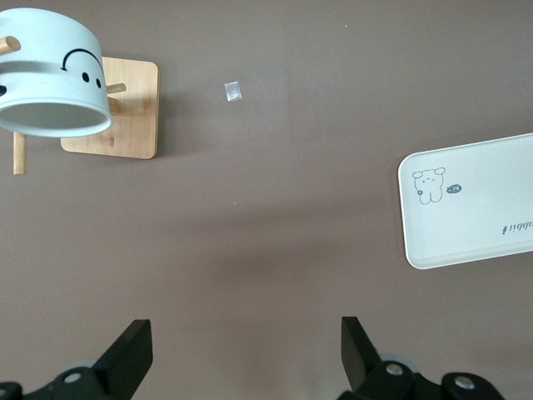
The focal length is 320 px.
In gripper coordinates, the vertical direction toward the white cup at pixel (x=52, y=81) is up.
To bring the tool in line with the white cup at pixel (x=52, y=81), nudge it left.
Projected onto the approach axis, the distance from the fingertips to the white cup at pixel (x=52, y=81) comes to 12 cm.
